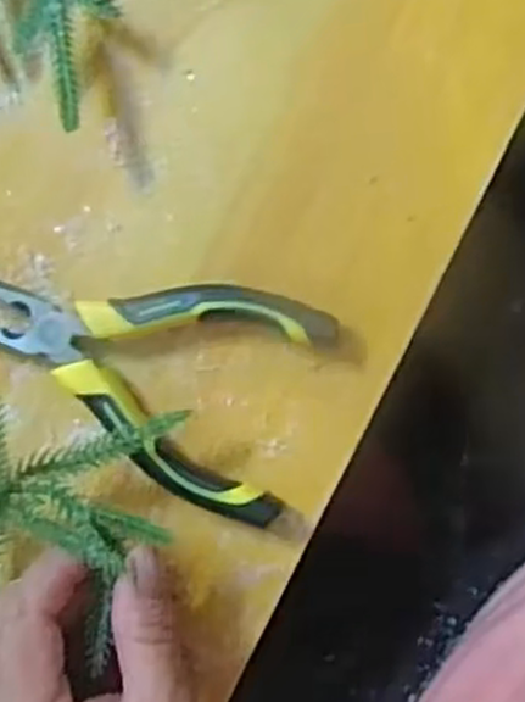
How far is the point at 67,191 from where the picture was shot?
1.208 ft

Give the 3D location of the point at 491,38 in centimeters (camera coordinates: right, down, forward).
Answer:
(8.3, -11.4, 34.3)

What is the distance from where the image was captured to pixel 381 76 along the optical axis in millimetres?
348

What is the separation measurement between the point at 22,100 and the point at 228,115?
0.269ft

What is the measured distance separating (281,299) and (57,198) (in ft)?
0.321

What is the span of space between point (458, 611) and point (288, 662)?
0.264 feet

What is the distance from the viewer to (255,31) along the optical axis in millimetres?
358

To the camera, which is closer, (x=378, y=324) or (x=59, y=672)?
(x=59, y=672)

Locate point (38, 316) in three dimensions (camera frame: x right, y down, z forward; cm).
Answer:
(-8.4, -1.3, 35.6)

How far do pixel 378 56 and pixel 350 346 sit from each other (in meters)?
0.108

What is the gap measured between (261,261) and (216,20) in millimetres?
96

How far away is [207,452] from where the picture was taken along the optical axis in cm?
35.6

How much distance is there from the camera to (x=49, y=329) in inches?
13.96

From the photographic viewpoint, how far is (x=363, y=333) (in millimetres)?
347

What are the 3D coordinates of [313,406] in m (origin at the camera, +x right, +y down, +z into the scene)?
(0.019, 0.020, 0.352)

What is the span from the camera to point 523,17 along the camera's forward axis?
0.341 metres

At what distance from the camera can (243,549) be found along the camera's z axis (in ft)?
1.163

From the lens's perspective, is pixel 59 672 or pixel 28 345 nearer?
pixel 59 672

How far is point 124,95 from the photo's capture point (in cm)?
36.4

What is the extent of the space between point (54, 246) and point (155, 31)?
0.302 feet

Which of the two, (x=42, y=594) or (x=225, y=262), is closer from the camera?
(x=42, y=594)
